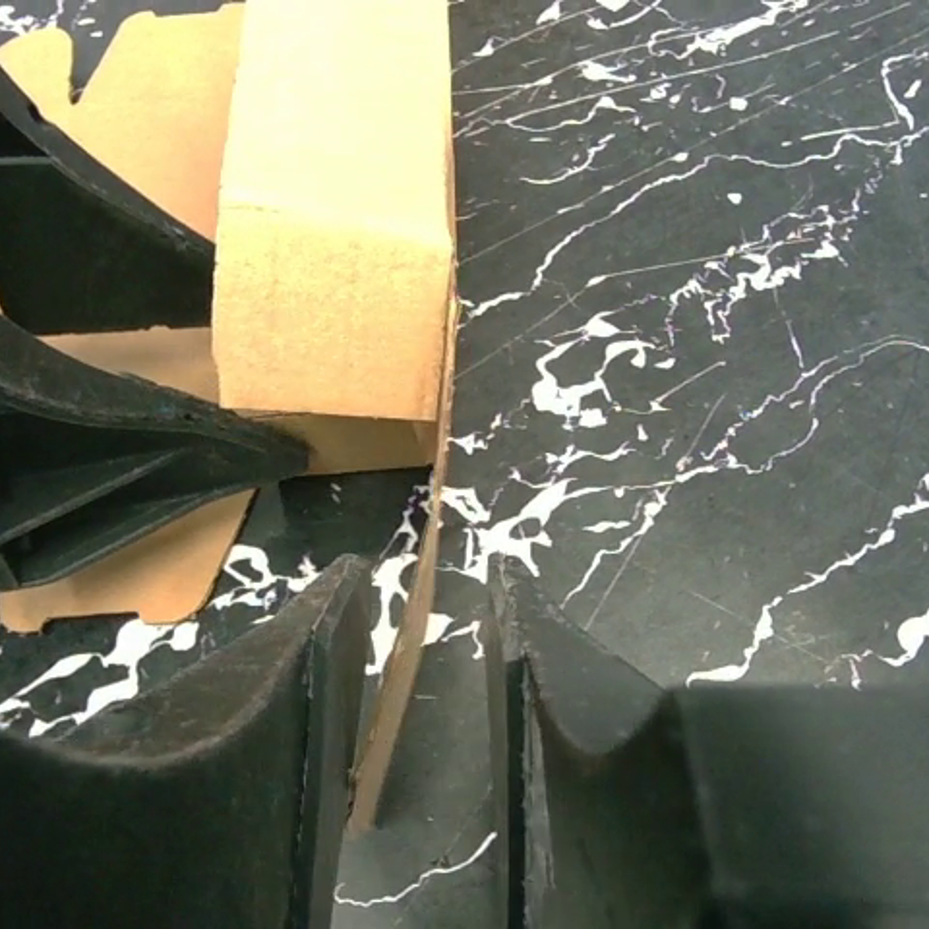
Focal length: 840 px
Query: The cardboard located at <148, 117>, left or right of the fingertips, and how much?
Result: 116 millimeters to the left.
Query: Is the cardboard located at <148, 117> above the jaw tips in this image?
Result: Yes.
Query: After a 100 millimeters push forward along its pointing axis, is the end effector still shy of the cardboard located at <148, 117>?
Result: Yes.
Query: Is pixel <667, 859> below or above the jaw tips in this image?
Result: Below.
